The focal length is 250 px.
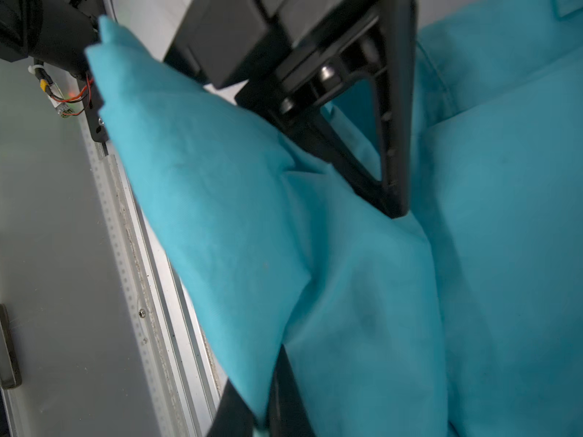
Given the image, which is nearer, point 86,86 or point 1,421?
point 86,86

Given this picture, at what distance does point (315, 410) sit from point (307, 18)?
11.9cm

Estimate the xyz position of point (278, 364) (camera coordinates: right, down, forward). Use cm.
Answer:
(-0.5, 4.4, 7.9)

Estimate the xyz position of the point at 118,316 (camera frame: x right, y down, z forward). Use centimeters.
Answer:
(-22.0, 11.7, 28.8)

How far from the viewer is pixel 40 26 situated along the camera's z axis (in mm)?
207

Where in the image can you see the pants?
(223, 227)

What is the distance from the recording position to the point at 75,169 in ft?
0.987

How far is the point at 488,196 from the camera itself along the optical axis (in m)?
0.124

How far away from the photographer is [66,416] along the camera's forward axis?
13.48 inches

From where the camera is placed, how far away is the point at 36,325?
36.2 cm

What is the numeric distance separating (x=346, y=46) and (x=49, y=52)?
0.325 metres

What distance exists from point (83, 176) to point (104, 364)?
0.239m

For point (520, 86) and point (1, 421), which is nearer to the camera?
point (520, 86)

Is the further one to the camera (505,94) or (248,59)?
(505,94)

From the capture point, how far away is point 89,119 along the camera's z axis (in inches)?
10.88

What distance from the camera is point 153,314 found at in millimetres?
267

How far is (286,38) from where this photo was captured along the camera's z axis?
0.236ft

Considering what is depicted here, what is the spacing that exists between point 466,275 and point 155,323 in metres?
0.291
